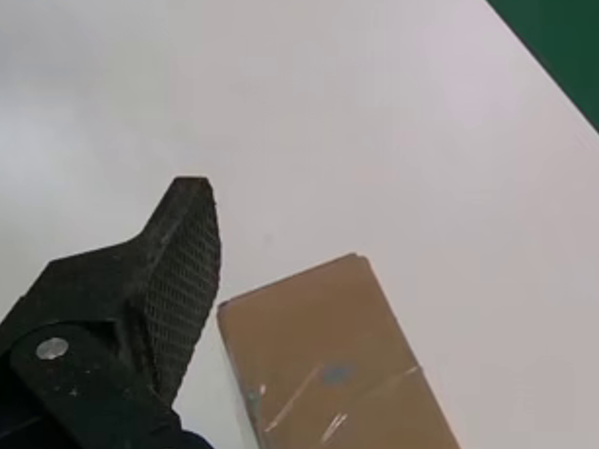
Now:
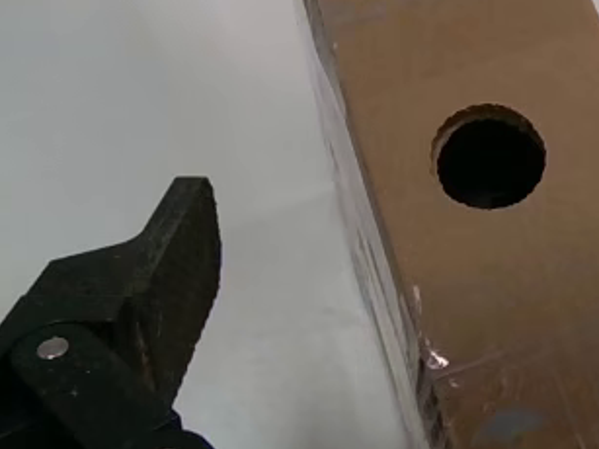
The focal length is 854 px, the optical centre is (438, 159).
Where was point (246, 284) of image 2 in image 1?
out of view
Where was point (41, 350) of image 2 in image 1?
on the gripper
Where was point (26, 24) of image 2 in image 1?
out of view
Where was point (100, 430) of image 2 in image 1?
on the gripper
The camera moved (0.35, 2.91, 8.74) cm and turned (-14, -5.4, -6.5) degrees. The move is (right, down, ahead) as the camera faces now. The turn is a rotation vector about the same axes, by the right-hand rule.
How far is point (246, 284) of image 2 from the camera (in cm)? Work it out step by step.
Same point in image 1: out of view, so can't triangulate
Estimated depth ≈ 38.2 cm
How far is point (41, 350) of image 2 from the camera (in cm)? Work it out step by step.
Same point in image 1: it moves with the camera, so can't triangulate
Estimated depth ≈ 9.8 cm
